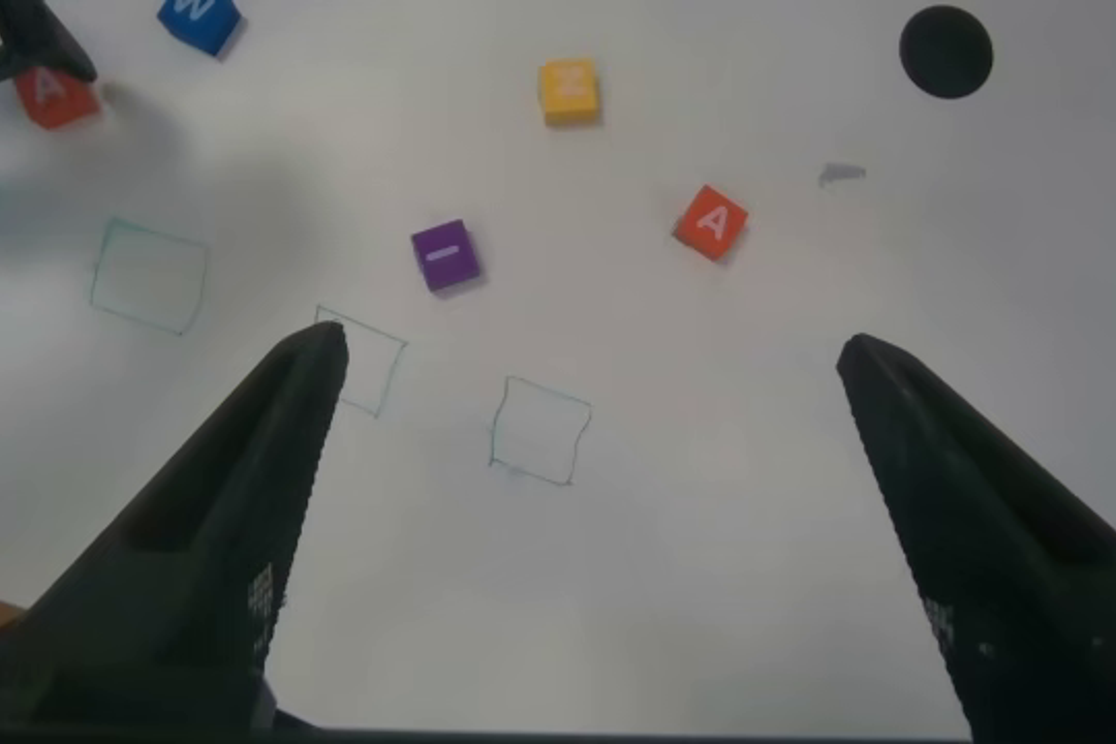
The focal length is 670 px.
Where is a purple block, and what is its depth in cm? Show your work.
Location: (443, 244)
Edges: (437, 229), (455, 284)
Size in the image = sqrt((455 - 437)**2 + (284 - 229)**2) = 58 px
Actual size ~ 3.1 cm
Depth = focal length * actual size / size in the image = 670 * 3.1 / 58 = 35.8 cm
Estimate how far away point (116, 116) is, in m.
0.37
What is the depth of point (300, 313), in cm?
36.7
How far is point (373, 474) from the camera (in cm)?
36.4
